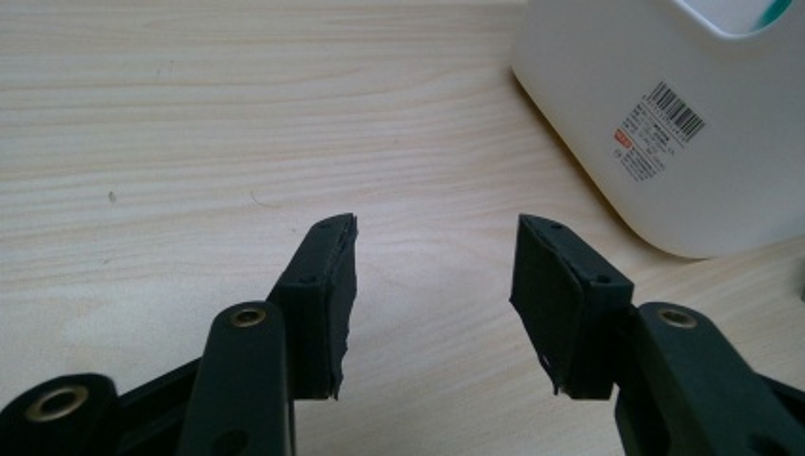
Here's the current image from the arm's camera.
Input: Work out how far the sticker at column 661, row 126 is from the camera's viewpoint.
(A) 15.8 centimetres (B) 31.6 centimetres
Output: A
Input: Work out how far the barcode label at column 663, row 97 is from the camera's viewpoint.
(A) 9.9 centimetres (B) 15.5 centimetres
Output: B
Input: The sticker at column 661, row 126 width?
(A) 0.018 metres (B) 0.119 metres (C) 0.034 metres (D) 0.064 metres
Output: C
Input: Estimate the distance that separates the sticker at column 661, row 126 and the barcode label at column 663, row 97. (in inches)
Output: 0.4 inches
